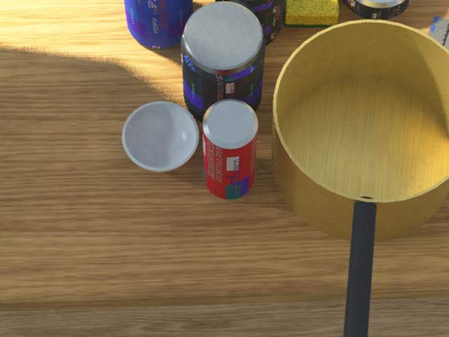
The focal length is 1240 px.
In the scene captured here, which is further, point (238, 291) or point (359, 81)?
point (359, 81)

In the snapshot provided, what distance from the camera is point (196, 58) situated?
4.002 feet

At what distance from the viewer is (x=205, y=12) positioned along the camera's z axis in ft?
4.07

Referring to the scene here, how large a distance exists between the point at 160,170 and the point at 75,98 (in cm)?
13.8

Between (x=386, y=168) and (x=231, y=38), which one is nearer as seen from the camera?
(x=231, y=38)

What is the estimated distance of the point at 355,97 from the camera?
1344 millimetres

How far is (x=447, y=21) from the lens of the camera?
138.8cm

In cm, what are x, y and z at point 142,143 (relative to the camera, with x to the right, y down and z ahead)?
(-8.7, -2.6, 132.0)

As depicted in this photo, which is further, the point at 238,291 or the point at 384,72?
the point at 384,72

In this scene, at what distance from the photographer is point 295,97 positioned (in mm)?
1331

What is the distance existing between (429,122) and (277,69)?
0.17 m

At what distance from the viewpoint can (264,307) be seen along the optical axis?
217.0cm

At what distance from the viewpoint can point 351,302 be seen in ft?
3.66

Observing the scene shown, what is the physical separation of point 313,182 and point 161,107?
0.22 m

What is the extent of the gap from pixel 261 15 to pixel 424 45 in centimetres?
17.2

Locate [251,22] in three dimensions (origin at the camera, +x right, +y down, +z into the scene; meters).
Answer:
(0.027, -0.145, 1.236)

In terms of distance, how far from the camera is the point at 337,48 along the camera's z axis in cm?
129.1
